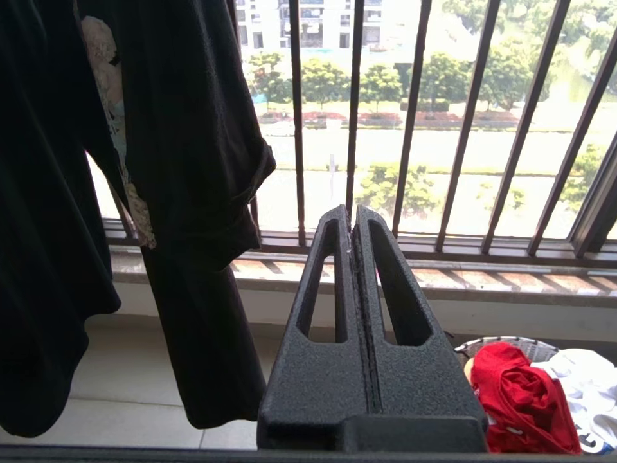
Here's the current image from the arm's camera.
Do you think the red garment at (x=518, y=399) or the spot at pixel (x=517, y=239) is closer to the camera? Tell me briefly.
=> The nearer one is the red garment at (x=518, y=399).
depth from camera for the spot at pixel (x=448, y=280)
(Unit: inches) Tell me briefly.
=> About 44.1 inches from the camera.
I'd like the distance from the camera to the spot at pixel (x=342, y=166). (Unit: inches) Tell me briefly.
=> Depth: 41.6 inches.
